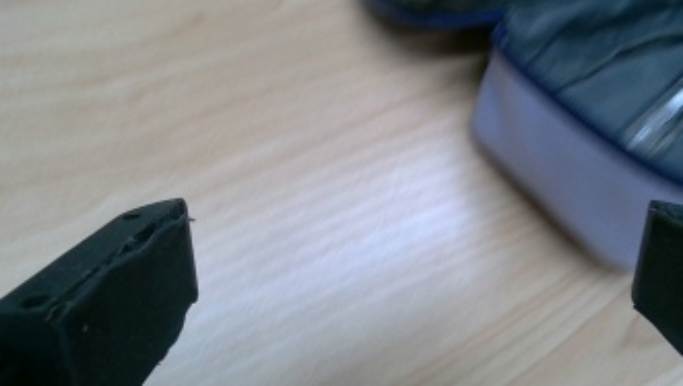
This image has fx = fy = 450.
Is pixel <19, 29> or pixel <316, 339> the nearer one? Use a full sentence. Depth-wise, of pixel <19, 29> and pixel <316, 339>, the nearer is pixel <316, 339>.
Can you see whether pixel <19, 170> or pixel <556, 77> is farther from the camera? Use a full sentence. Of pixel <19, 170> and pixel <556, 77>, the one sitting further away is pixel <556, 77>.
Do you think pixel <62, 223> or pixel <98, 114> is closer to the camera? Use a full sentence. Of pixel <62, 223> and pixel <98, 114>, the camera is closer to pixel <62, 223>.
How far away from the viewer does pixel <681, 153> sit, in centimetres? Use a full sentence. Pixel <681, 153> lies at roughly 17.8 centimeters from the camera.
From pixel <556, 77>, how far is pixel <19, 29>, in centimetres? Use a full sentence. The actual distance between pixel <556, 77> and pixel <19, 29> is close to 25.4 centimeters.
